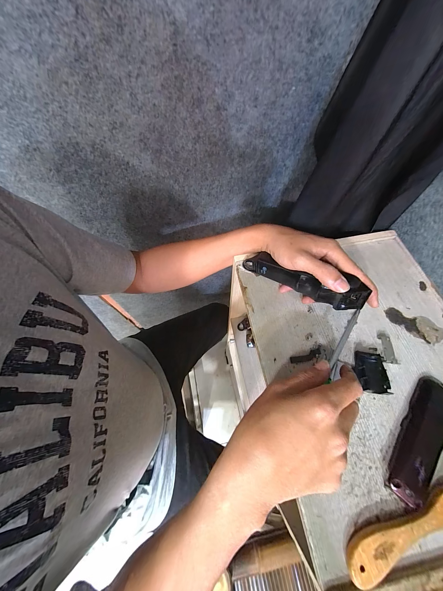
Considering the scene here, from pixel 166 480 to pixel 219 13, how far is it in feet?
2.612

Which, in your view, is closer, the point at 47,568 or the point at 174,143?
the point at 47,568

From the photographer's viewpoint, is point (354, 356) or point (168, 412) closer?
point (354, 356)

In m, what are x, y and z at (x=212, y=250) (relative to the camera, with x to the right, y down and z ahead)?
(-0.015, -0.077, 0.350)

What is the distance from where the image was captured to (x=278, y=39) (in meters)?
0.278

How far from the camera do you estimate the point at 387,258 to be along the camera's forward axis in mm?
359

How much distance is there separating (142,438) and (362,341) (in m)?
0.391

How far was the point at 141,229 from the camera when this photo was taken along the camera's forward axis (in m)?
0.509

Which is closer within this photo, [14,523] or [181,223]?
[14,523]

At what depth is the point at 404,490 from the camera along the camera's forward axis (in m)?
0.212

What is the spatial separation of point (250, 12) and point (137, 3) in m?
0.133

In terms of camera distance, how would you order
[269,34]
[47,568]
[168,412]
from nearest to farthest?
[47,568]
[269,34]
[168,412]

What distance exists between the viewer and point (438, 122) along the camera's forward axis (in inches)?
9.75

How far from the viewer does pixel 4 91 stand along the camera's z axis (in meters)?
0.263

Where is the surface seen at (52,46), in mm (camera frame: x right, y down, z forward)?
(-198, -291, 240)

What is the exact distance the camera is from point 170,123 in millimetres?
333

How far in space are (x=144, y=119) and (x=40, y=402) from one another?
0.400 m

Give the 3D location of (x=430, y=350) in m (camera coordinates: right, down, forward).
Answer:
(0.293, 0.077, 0.287)

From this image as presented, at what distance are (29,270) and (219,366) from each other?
1035 millimetres

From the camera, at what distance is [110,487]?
0.276 meters

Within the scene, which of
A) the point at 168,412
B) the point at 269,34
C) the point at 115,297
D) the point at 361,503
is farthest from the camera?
the point at 115,297

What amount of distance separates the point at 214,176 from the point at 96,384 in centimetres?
42.5

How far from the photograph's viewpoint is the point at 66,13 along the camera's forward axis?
0.223 metres
